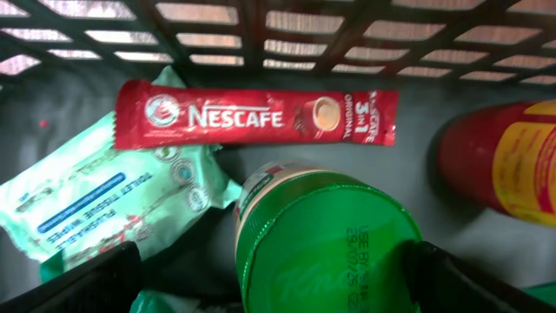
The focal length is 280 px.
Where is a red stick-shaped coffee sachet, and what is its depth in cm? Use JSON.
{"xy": [167, 116], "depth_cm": 13.2}
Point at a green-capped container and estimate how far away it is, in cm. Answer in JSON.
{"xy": [323, 229], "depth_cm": 8.9}
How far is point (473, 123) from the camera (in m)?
0.15
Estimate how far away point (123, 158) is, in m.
0.14
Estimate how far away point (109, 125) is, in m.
0.14
